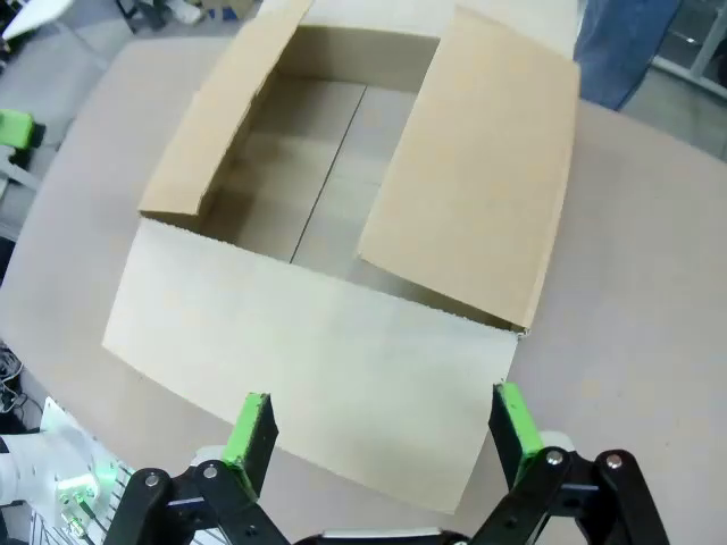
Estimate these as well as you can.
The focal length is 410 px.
Can you tell if the spot at [75, 137] is closer to the camera than the spot at [211, 371]? Reply YES or NO.
NO
is the spot at [573, 379] behind the spot at [599, 18] depth-wise
Reply YES or NO.
NO
Which has the larger depth value, the spot at [258, 369] or the spot at [332, 18]?
The spot at [332, 18]
How far is the spot at [169, 276] away from the spot at [211, 371] in m?
0.093 meters
